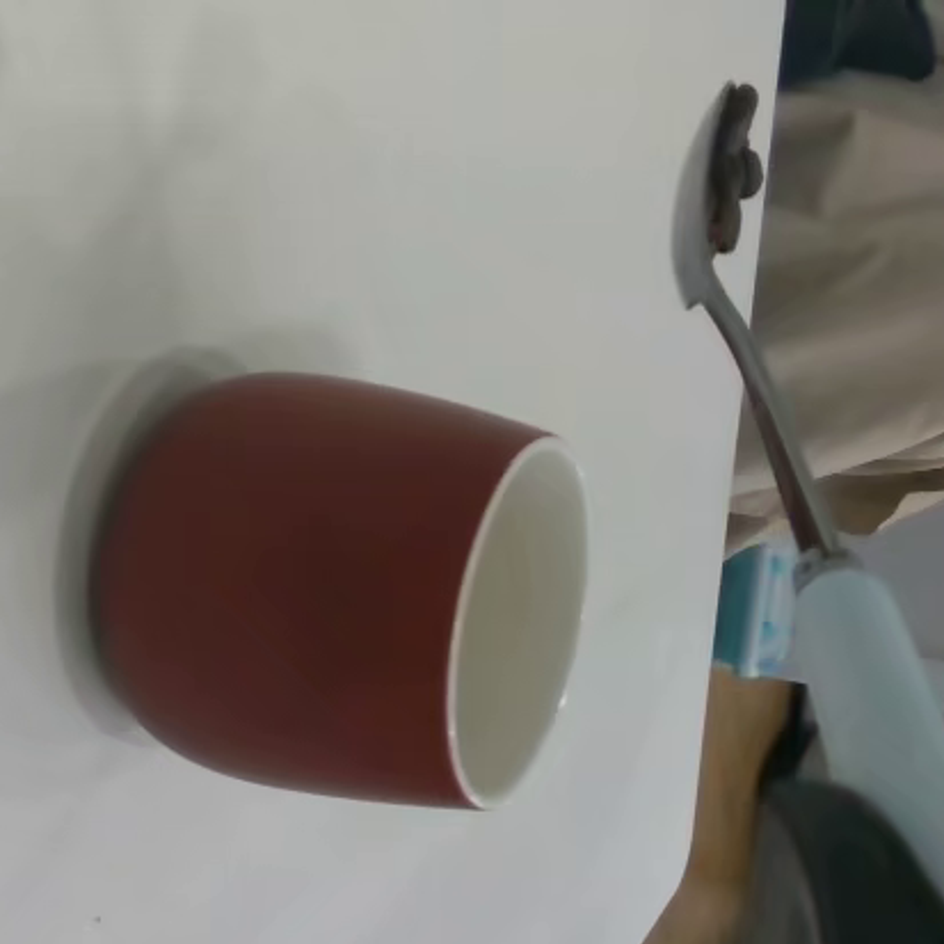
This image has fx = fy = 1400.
The camera is separated from the blue spoon by 120 mm.
The red cup measures 116 mm across.
From the lens, the red cup is about 278 mm away.
Going straight from the red cup at pixel x=291, y=595 to the blue spoon at pixel x=881, y=712 covers 169 mm.
